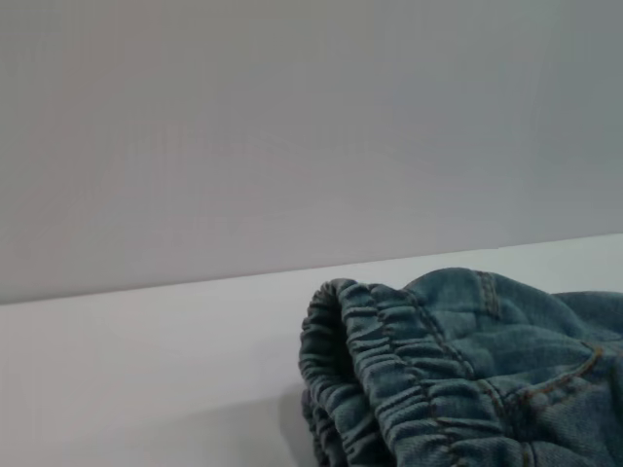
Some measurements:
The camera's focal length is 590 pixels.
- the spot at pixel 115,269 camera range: 45.0 centimeters
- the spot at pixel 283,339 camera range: 40.0 centimeters
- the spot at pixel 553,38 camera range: 48.3 centimeters
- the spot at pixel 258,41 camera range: 41.4 centimeters
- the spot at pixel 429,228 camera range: 52.1 centimeters
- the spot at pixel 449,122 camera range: 48.5 centimeters
